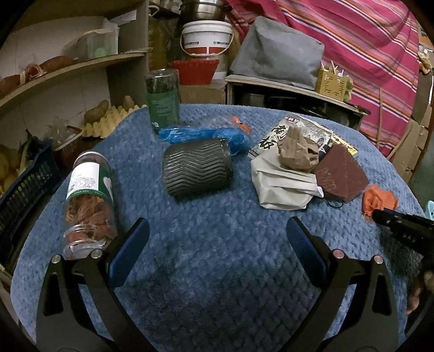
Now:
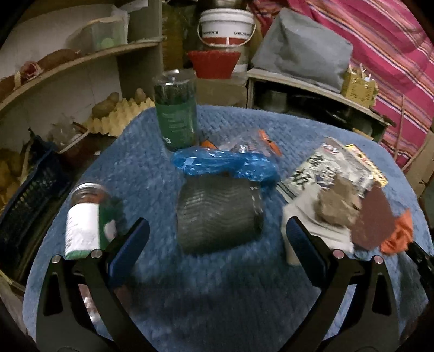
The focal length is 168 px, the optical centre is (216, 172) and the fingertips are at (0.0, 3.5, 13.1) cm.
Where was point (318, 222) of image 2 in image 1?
[282, 168]
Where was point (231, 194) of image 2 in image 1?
[206, 148]
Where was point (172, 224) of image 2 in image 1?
[159, 182]
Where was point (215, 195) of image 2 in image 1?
[193, 150]
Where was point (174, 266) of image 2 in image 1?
[160, 212]
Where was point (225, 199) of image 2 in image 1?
[201, 153]
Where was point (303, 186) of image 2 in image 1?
[269, 148]
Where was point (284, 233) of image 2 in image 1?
[255, 182]
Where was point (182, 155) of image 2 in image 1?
[168, 128]
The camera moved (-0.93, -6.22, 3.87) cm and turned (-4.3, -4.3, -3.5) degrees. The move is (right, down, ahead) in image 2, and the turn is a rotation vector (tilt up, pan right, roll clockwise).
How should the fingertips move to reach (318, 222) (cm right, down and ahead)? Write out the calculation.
Match in image 1: (282, 168)
Lens distortion: too large to triangulate
Depth ≈ 13.9 cm
Right of the camera ≈ 10.0 cm
Down from the camera ≈ 5.0 cm
Offset = (right, down, depth) - fingertips = (10.0, 5.0, 13.9) - (0.0, 3.5, 13.1) = (10.0, 1.5, 0.8) cm
Would the fingertips close on that exact spot? no
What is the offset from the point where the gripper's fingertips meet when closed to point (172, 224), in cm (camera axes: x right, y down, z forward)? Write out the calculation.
Match in image 1: (159, 182)
Lens distortion: small
With the camera's turn undone = (159, 182) rotated by (4.3, 4.3, 3.5) degrees = (173, 166)
Disparity in y = 166 - 224 = -58 px
Pixels from centre = 166 - 172 = -6 px
Depth = (focal length × move down - pixels from centre × move ahead) / disparity = (168 × (-6.22) - (-6) × 3.87) / (-58) = (-1044.96 - (-23.22)) / (-58) = -1021.74 / (-58) = 17.6 cm
Right of the camera ≈ -5.0 cm
Down from the camera ≈ 5.8 cm
Offset = (right, down, depth) - fingertips = (-5.0, 5.8, 17.6) - (0.0, 3.5, 13.1) = (-5.0, 2.3, 4.5) cm
Would the fingertips close on that exact spot? no
